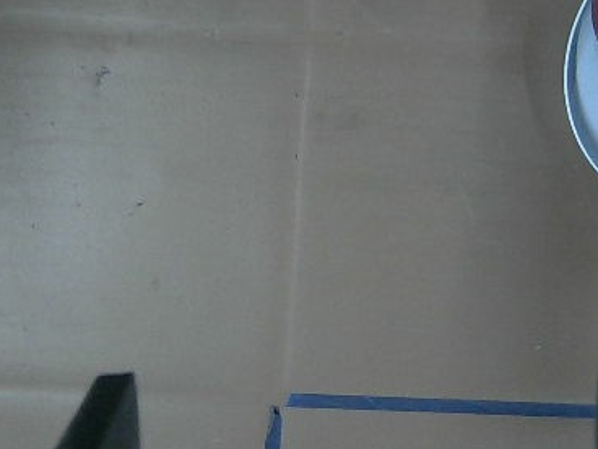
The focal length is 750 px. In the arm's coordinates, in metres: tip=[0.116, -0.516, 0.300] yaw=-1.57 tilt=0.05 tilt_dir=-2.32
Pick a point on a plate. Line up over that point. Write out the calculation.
Plate: pixel (597, 116)
Where the gripper would land: (312, 145)
Gap right in the image ≈ 0.171 m
Gap up in the image ≈ 0.014 m
Image right, in the arm's axes = (cos(yaw), sin(yaw)) = (cos(-1.57), sin(-1.57)) = (0.001, -1.000)
Image up, in the arm's axes = (-sin(yaw), cos(yaw)) = (1.000, 0.001)
Move = gap right × image right + gap up × image up = 0.171 × (0.001, -1.000) + 0.014 × (1.000, 0.001) = (0.014, -0.171) m
New position = tip + move = (0.116, -0.516) + (0.014, -0.171) = (0.130, -0.687) m
Distance to move = √(0.014² + (-0.171)²) = 0.172 m
Lined up already (within 0.02 m)? 0.172 ≥ 0.02, so no
